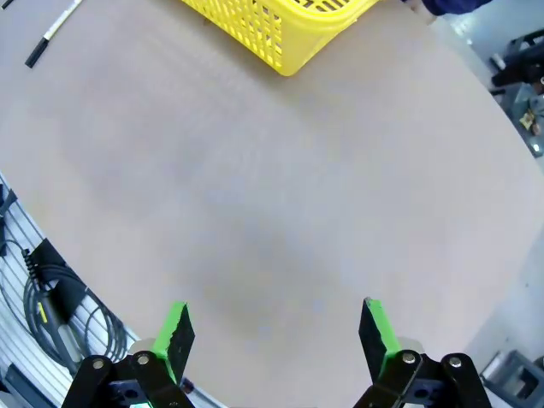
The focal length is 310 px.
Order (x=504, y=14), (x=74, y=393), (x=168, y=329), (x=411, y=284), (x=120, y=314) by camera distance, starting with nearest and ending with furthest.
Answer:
(x=74, y=393) < (x=168, y=329) < (x=120, y=314) < (x=411, y=284) < (x=504, y=14)

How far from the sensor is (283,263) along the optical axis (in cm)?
35.6

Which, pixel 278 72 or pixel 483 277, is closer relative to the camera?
pixel 278 72

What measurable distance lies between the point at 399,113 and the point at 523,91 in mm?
1059

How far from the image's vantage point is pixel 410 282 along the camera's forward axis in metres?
0.366

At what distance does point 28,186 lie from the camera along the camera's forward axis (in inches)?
13.22

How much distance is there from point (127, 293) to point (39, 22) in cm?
45.2

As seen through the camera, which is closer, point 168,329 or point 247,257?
point 168,329

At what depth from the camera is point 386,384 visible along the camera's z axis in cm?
7.9

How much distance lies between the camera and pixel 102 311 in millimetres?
475

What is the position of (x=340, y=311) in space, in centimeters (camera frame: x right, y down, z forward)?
(8.5, 13.2, 36.0)

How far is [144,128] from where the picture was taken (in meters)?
0.347

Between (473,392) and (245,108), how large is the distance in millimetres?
346

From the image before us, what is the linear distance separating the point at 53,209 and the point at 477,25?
2134 mm

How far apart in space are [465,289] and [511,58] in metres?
1.883

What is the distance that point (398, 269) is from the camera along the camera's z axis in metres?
0.365

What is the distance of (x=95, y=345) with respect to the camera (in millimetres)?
479

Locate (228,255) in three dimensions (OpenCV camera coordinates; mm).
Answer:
(-50, 59, 352)

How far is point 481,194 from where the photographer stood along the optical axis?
374 millimetres

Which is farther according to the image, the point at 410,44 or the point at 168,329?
the point at 410,44

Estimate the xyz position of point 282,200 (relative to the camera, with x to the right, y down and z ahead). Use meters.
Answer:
(0.012, -0.004, 0.356)

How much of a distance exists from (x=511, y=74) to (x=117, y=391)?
1.847 meters

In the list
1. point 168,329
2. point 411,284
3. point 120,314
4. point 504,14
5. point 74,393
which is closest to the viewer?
point 74,393
